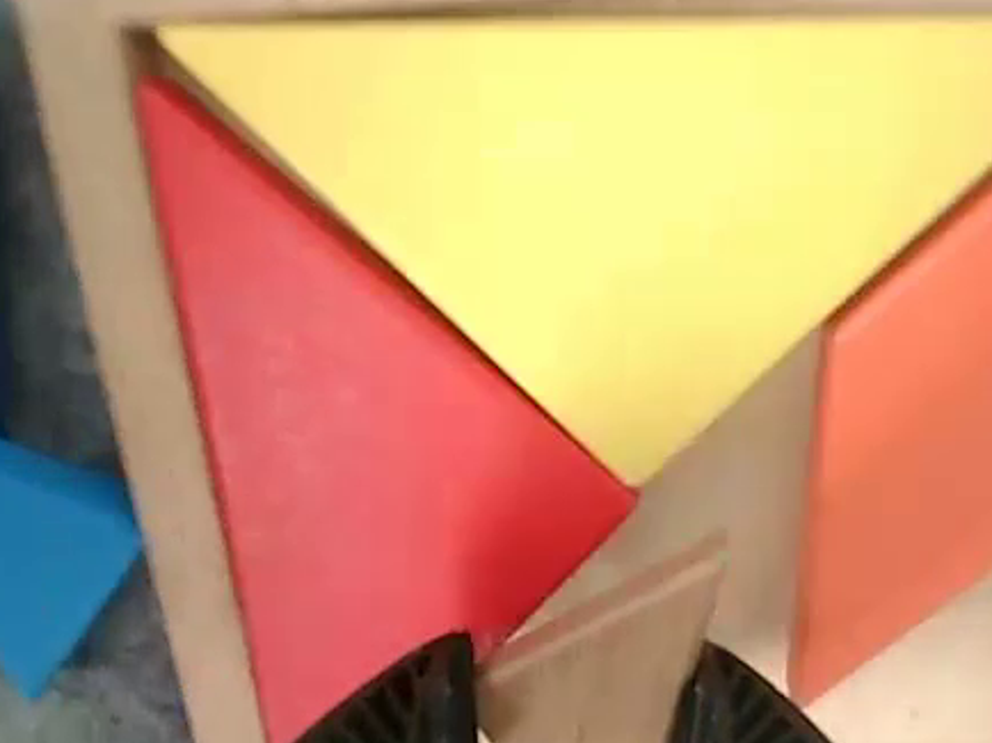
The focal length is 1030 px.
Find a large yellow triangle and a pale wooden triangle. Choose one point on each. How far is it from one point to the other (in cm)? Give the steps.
Large yellow triangle: pixel (634, 216), depth ~ 11.8 cm
Pale wooden triangle: pixel (602, 641), depth ~ 12.4 cm
Gap in the image plane ~ 5.0 cm
Depth gap = 12.4 - 11.8 = 0.6 cm
Distance = sqrt(gap in the image plane**2 + depth gap**2) = sqrt(5.0**2 + 0.6**2) = 5.0 cm
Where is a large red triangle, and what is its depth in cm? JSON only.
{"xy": [339, 469], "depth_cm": 12.9}
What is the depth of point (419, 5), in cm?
11.2
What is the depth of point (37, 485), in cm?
12.8
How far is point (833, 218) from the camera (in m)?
0.118
